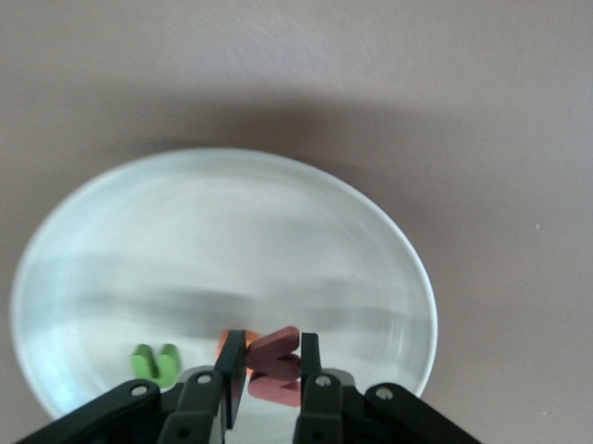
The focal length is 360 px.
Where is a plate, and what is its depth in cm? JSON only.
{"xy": [186, 245], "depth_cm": 17.4}
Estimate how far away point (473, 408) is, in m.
0.223
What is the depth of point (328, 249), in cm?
17.7
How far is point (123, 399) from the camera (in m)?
0.106
